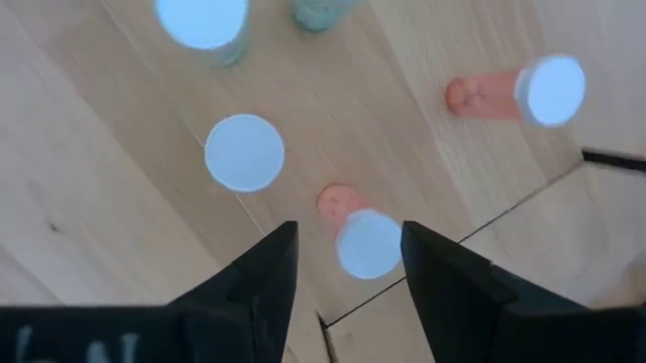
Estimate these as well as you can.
Input: Find the difference in distance from the camera, pixel <28, 142> versus pixel <462, 264>. Give it in cm.
Output: 11.6cm.
Input: Find the difference in distance from the camera, pixel <609, 247> versus pixel <258, 26>. Give it in cm.
Output: 13.2cm.
Input: Find the difference in distance from the camera, pixel <407, 305> versus pixel <107, 36>. Give it in cm.
Output: 7.7cm.
Input: depth of pixel <250, 50>
Give it in cm.
Output: 15.9cm.
Input: In the actual world, pixel <462, 264> is how far from pixel <28, 142>? Give it in cm.
Output: 23.7cm.
